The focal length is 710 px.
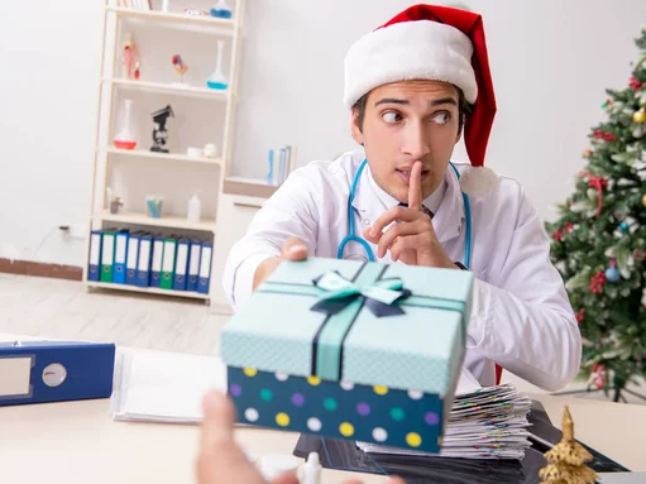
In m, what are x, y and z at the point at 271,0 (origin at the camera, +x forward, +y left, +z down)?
(4.38, 0.32, -1.49)

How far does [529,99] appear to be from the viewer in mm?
4417

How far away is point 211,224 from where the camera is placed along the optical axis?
14.2 ft

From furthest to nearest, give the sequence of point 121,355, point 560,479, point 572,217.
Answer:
point 572,217 > point 121,355 > point 560,479

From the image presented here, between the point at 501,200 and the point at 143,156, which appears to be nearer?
the point at 501,200

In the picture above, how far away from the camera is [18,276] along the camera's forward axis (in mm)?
4547

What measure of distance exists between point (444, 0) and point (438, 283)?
4108 mm

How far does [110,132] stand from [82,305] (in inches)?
43.9

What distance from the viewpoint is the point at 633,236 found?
313 centimetres

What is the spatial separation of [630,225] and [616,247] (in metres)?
0.18

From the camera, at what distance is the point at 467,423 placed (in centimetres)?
104

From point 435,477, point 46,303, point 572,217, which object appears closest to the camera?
point 435,477

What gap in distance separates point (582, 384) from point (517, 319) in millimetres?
2849

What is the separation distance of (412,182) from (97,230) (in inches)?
141

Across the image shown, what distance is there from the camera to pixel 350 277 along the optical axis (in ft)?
1.85

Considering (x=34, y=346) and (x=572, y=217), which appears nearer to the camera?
(x=34, y=346)

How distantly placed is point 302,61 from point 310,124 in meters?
0.39

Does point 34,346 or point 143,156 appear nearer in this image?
point 34,346

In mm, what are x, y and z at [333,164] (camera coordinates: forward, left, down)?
(1581, -22, -172)

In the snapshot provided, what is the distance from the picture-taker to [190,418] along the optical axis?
3.51 ft

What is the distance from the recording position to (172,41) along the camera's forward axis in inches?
173

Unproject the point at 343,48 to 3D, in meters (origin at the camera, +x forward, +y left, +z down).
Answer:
(4.42, -0.13, -1.20)

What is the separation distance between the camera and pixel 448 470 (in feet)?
3.22
